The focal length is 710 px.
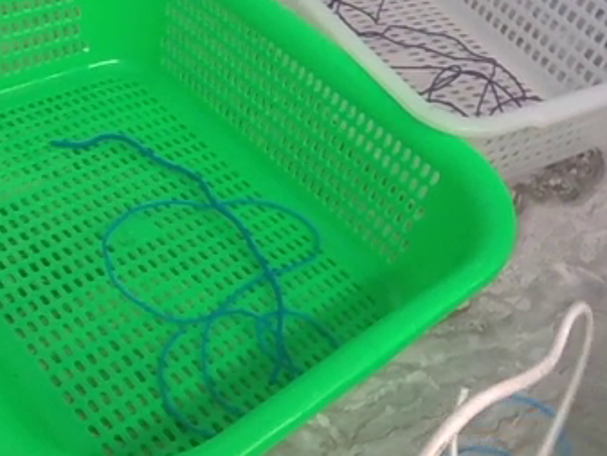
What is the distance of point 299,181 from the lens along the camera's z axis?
1.490ft

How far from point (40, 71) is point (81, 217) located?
13.6cm

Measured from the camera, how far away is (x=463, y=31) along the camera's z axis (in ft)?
2.06

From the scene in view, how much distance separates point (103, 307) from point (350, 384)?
0.17 metres

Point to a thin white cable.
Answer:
(483, 395)

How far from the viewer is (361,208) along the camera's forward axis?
422 millimetres

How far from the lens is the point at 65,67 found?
516 mm

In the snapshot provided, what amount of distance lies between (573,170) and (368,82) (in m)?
0.22

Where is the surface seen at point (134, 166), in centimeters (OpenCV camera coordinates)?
(-10.7, -3.8, 46.3)

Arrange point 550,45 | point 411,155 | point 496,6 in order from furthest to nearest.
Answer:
point 496,6
point 550,45
point 411,155

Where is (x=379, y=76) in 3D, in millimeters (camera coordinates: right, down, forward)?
(42, -83, 392)

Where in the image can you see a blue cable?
(209, 285)

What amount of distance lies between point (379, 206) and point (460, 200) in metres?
0.06

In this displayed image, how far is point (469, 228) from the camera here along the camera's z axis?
34.8 centimetres

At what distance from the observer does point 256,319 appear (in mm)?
384

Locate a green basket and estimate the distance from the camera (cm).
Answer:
[317,71], 41.6 cm

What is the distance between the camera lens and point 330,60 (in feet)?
1.34

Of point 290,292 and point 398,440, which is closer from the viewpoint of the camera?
point 398,440

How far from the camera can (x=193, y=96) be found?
19.98 inches
